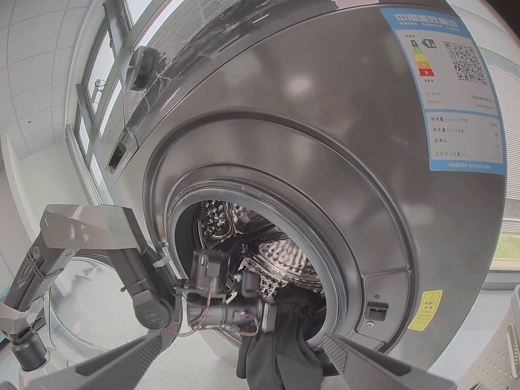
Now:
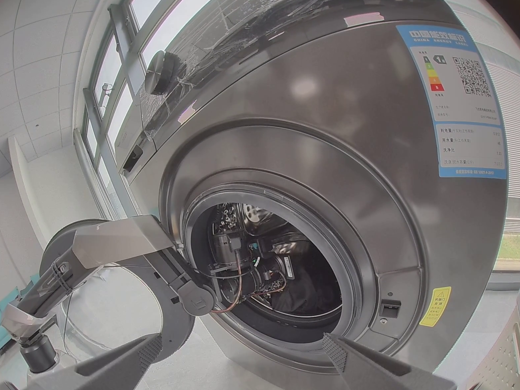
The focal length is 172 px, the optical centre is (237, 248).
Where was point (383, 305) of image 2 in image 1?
[370, 307]
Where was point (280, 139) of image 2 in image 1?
[257, 132]
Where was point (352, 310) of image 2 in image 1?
[336, 312]
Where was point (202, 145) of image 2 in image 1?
[181, 141]
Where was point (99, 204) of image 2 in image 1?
[91, 201]
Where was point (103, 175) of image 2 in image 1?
[95, 173]
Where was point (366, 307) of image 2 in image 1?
[351, 310]
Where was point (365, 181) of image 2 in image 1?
[348, 175]
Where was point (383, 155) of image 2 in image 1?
[367, 147]
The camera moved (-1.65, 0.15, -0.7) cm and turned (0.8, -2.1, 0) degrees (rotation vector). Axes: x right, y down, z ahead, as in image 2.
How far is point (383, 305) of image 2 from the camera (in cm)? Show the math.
In image 1: (370, 307)
Lens distortion: too large to triangulate
Depth by eye: about 14.6 cm
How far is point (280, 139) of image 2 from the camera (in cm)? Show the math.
In image 1: (257, 132)
Lens distortion: too large to triangulate
Depth by eye: about 13.1 cm
